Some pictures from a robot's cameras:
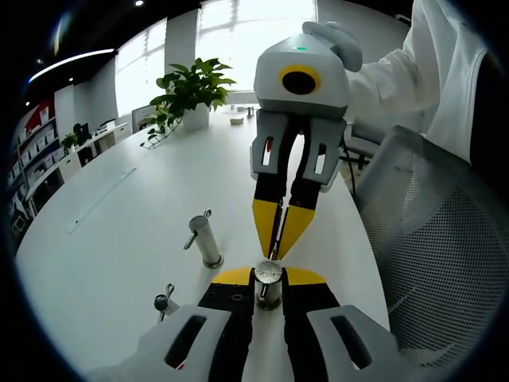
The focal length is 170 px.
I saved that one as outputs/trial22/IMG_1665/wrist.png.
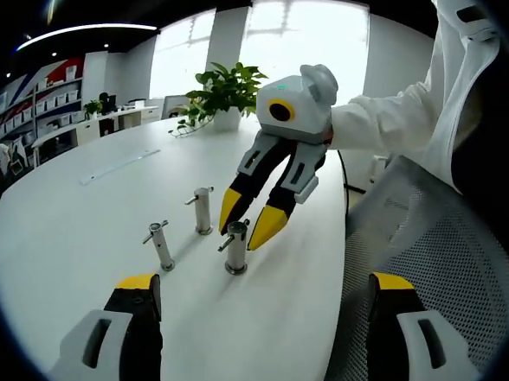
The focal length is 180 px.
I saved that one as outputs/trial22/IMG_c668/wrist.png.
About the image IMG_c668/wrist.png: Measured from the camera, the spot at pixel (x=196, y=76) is 75.7 cm away.
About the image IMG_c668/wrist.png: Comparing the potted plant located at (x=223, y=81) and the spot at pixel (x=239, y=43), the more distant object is the spot at pixel (x=239, y=43).
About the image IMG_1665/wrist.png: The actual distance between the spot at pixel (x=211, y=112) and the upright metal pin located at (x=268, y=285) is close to 135.9 cm.
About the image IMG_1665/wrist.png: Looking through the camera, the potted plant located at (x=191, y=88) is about 58.0 cm away.
